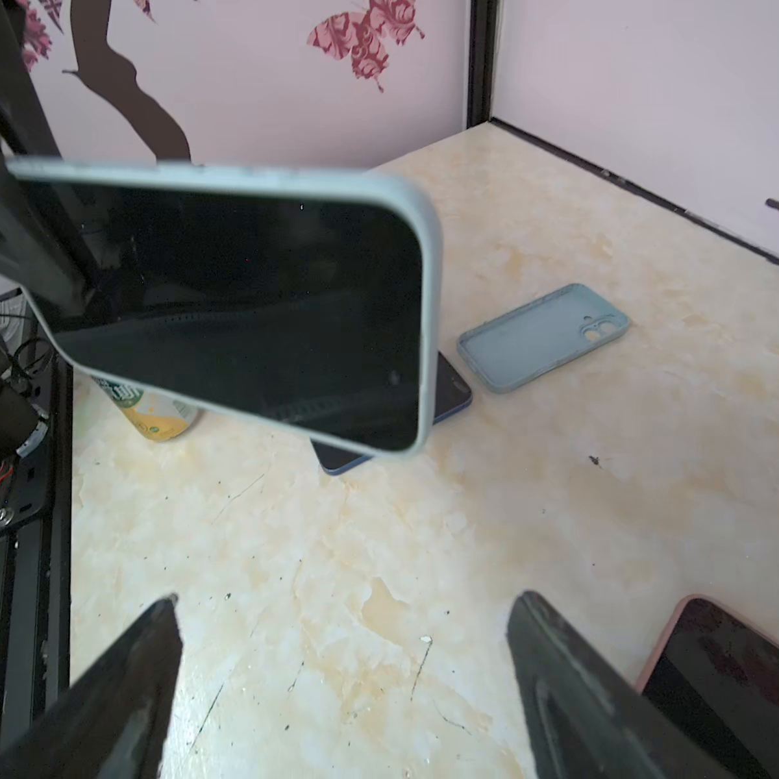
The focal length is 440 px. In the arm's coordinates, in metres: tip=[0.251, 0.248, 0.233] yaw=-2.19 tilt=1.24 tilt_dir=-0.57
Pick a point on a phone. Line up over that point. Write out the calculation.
Phone: at (250, 304)
Spot straight below the gripper: (391, 742)
Gap right in the picture ≈ -0.018 m
Gap up in the picture ≈ 0.063 m
Picture right, in the arm's axes = (cos(yaw), sin(yaw)) = (cos(-2.19), sin(-2.19)) = (-0.580, -0.814)
Picture up, in the arm's axes = (-sin(yaw), cos(yaw)) = (0.814, -0.580)
Move = gap right * picture right + gap up * picture up = -0.018 * (-0.580, -0.814) + 0.063 * (0.814, -0.580) = (0.062, -0.022) m
New position = tip + move = (0.251, 0.248) + (0.062, -0.022) = (0.313, 0.226) m
Distance to move = sqrt(0.062^2 + (-0.022)^2) = 0.066 m
Lined up already (within 0.02 m)? 0.066 >= 0.02, so no
